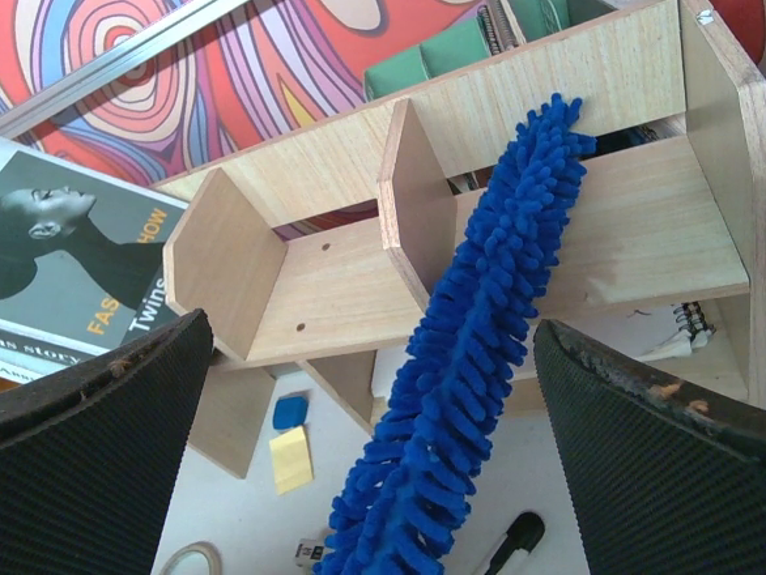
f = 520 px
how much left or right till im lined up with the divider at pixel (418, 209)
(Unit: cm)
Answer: right: 2.8 cm
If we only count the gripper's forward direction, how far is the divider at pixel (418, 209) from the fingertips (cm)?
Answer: about 17.4 cm
